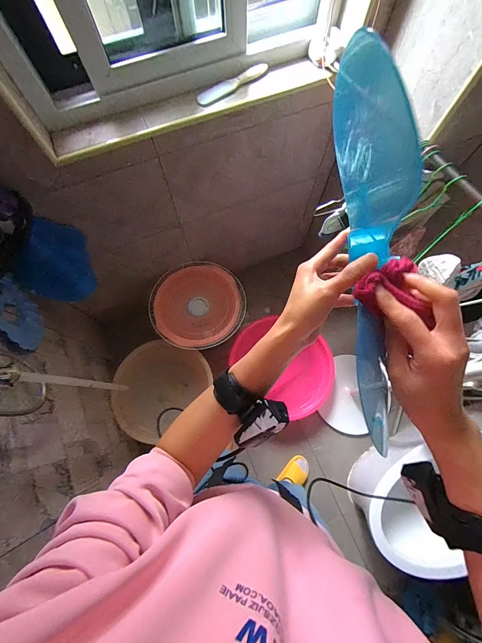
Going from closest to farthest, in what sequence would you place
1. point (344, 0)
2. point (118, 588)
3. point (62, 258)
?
1. point (118, 588)
2. point (344, 0)
3. point (62, 258)

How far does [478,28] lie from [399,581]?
177.9 cm

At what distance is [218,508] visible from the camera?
0.974 feet

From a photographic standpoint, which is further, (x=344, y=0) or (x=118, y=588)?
(x=344, y=0)

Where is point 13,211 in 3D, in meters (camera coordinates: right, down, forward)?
(-0.590, -0.284, 0.702)

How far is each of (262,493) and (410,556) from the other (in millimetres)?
847

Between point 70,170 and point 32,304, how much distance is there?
42.1 centimetres

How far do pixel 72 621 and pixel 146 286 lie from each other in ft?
3.83

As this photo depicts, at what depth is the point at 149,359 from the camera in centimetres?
130.4

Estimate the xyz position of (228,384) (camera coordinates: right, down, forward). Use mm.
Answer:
(-14, 74, 317)

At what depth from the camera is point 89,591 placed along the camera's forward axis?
17.8 cm

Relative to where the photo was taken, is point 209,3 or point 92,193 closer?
point 209,3

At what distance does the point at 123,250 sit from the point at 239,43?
733mm

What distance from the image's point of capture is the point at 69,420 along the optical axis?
0.90 m

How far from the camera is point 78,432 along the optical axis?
0.92 m

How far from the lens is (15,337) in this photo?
2.711ft

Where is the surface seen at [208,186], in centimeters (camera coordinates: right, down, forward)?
(-11.8, -49.3, 99.0)

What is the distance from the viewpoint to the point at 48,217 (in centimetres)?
79.1

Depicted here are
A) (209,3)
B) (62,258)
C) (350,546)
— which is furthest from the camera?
(350,546)

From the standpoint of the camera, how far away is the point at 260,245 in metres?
1.33

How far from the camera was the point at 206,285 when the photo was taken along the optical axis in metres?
1.28

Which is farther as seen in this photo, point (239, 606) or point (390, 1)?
point (390, 1)

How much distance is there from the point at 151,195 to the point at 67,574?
1.05 m
